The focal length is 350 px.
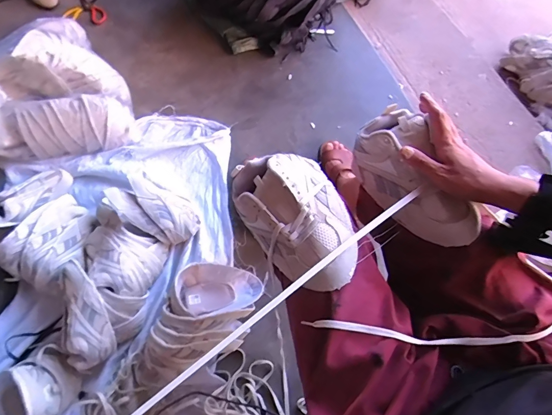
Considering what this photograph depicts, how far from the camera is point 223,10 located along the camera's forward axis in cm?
108.4

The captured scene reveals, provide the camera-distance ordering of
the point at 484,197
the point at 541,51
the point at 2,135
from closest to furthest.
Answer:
the point at 484,197
the point at 2,135
the point at 541,51

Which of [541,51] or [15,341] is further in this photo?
[541,51]

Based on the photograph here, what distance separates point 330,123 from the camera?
3.704 ft

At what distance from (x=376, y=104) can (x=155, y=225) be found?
0.79 meters

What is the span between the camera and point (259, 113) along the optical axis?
1.13 metres

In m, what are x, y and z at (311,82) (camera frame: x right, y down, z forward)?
(0.128, -0.446, 1.238)

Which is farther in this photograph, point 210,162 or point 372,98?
point 372,98

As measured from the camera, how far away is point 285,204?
0.46 m

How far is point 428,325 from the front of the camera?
17.37 inches

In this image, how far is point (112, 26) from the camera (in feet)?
4.06

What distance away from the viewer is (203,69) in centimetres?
117.5

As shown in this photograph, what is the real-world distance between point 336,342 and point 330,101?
0.93 meters

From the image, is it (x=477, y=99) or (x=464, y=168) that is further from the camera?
(x=477, y=99)

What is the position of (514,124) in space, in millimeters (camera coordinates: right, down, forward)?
(735, -255, 1079)

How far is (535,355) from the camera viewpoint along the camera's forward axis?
0.41 m

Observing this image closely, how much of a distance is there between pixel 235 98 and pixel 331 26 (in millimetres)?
435

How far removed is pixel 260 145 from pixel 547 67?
89.3 cm

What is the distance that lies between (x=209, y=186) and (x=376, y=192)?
607 millimetres

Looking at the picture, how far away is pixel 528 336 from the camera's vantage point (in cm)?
40.8

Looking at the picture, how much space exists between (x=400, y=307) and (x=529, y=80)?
1044 millimetres

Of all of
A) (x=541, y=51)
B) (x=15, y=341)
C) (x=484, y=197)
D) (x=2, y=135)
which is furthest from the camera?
(x=541, y=51)

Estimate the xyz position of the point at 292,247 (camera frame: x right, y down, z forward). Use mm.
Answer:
(21, 51, 457)
